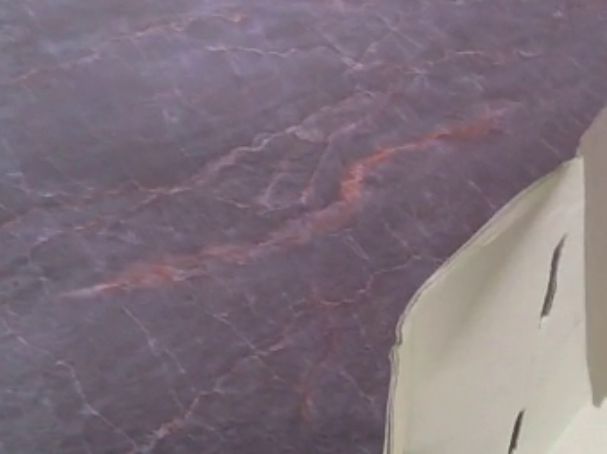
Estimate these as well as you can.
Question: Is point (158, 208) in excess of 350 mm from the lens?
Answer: No.

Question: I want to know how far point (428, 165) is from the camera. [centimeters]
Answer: About 26 cm.

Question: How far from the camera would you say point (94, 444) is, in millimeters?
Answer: About 182 mm.

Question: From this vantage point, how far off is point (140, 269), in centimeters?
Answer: About 22 cm.

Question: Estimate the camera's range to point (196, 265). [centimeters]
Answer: About 22 cm.

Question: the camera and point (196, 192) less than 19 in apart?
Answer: Yes.

